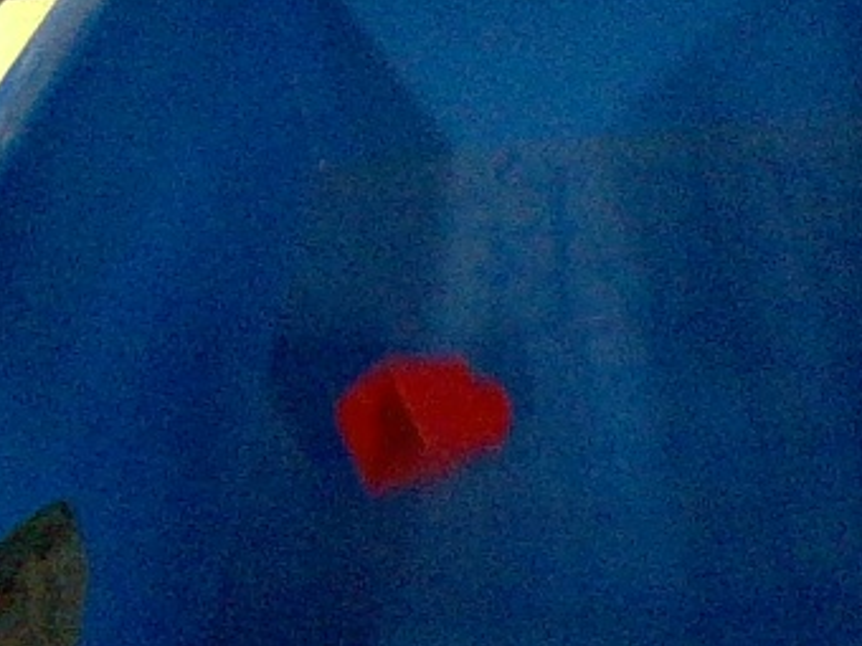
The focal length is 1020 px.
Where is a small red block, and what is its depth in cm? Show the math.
Pixel: (424, 416)
Edges: (345, 451), (490, 379)
Span in pixels = √((490 - 345)² + (451 - 379)²) = 162 px
Real span ≈ 6.1 cm
Distance from the camera = focal length × real span / span in pixels = 1020 × 6.1 / 162 = 38.4 cm
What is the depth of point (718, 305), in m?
0.407
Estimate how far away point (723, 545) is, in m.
0.332
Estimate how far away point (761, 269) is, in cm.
41.7
